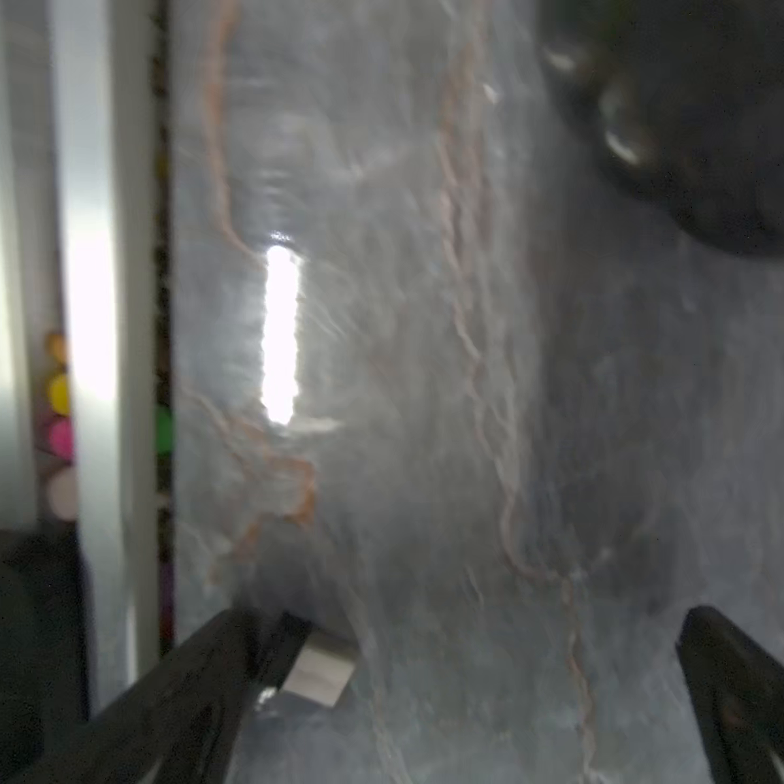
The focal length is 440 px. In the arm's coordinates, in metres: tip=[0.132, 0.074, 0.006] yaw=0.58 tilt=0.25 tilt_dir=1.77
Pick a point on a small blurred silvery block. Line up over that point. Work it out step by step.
Small blurred silvery block: at (323, 668)
Where the gripper would land: (455, 620)
Gap right in the image ≈ -0.030 m
Gap up in the image ≈ -0.009 m
Image right, in the arm's axes = (cos(yaw), sin(yaw)) = (cos(0.58), sin(0.58)) = (0.836, 0.548)
Image up, in the arm's axes = (-sin(yaw), cos(yaw)) = (-0.548, 0.836)
Move = gap right × image right + gap up × image up = -0.030 × (0.836, 0.548) + (-0.009) × (-0.548, 0.836) = (-0.020, -0.024) m
Goal = tip + move = (0.132, 0.074) + (-0.020, -0.024) = (0.112, 0.050) m
Length of the move = √((-0.020)² + (-0.024)²) = 0.031 m
Lined up already (within 0.02 m)? 0.031 ≥ 0.02, so no
